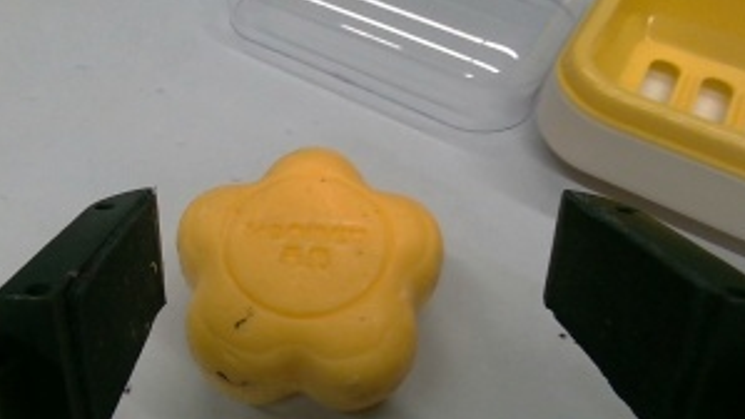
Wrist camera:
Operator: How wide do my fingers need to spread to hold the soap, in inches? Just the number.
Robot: 2.3
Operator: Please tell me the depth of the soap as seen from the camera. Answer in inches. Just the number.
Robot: 4.6
